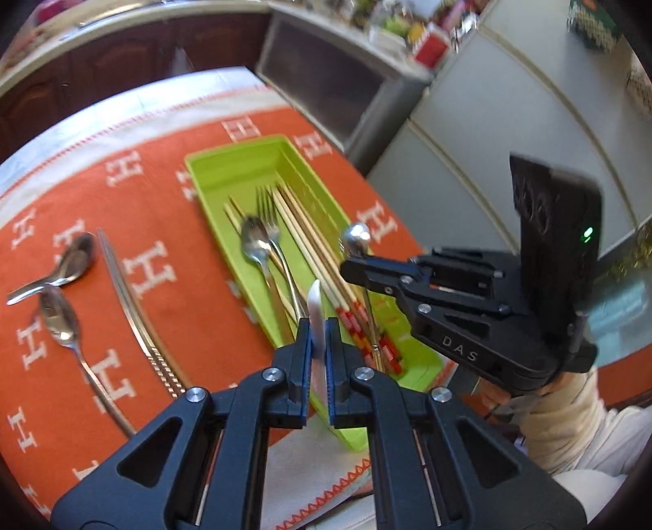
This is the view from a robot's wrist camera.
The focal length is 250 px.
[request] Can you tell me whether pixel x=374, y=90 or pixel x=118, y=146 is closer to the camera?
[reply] pixel x=118, y=146
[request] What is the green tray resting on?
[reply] A table with a patterned orange cloth
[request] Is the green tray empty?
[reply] No, it has utensils and chopsticks in it.
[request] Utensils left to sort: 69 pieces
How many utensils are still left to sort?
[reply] There are 69 pieces left to sort.
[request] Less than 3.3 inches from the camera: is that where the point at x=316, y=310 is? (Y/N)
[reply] N
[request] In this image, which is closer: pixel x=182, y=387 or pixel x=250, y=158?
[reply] pixel x=182, y=387
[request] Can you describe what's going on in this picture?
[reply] A black two-jawed gripper is held over a table with a patterned orange cloth, where a green tray contains chopsticks, spoons and a fork. More metal cutlery lies on the cloth to the left of the tray. Behind the table there is a counter with dark wooden cabinets and a grey boxy unit.
